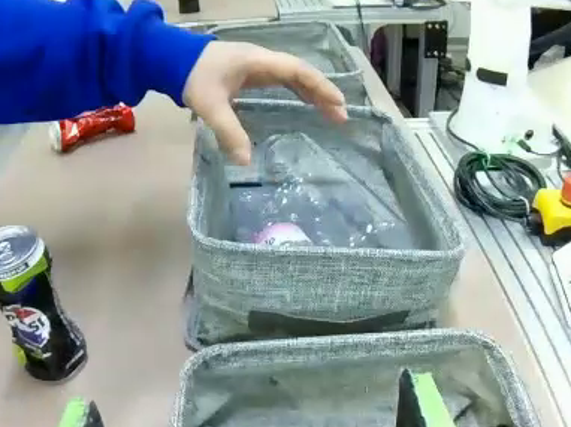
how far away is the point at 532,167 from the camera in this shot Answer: approximately 87.6 centimetres
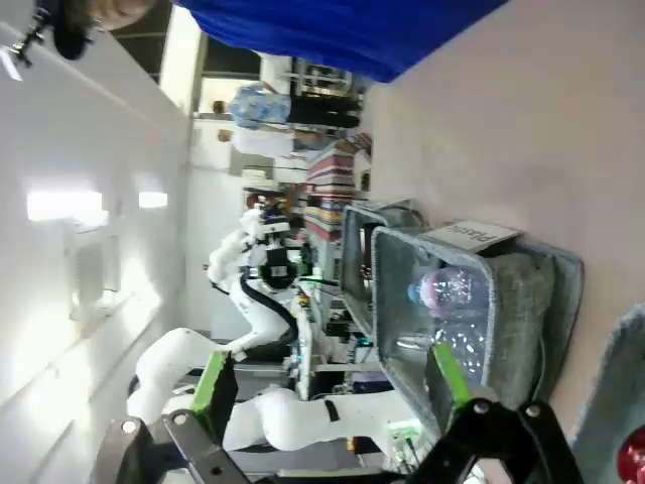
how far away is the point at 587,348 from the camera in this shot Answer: approximately 25.4 centimetres
